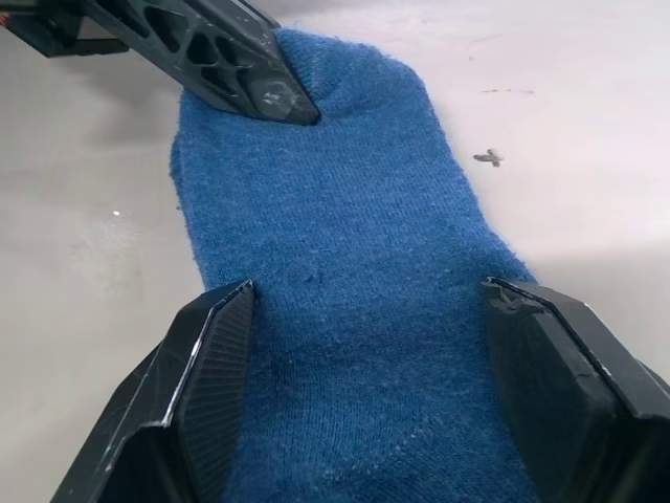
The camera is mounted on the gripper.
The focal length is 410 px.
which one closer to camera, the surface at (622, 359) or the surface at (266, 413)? the surface at (622, 359)
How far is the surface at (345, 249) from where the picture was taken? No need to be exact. about 4 in
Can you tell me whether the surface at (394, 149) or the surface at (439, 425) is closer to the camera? the surface at (439, 425)
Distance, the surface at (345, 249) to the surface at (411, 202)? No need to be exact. about 1 in
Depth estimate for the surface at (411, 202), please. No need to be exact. about 4 in
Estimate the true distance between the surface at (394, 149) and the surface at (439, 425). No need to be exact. about 3 in
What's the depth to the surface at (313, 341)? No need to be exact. about 4 in
